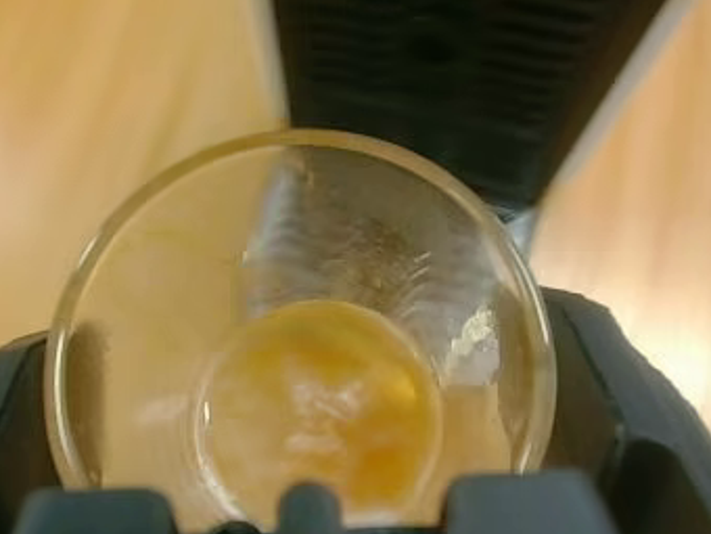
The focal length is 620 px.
[request] Camera-to-spot at (346, 369) range? Tell me briefly.
[reply] 11.3 centimetres or so.
[request] Is the spot at (693, 315) nearer than 16 centimetres to the camera or not? Answer yes or no.
[reply] No
[request] Is the spot at (251, 99) less than 60 centimetres away from where the picture was taken? Answer yes or no.
[reply] Yes
[request] Please report the distance between the lens and the spot at (469, 36). Tell me briefly.
[reply] Depth: 15.2 centimetres.
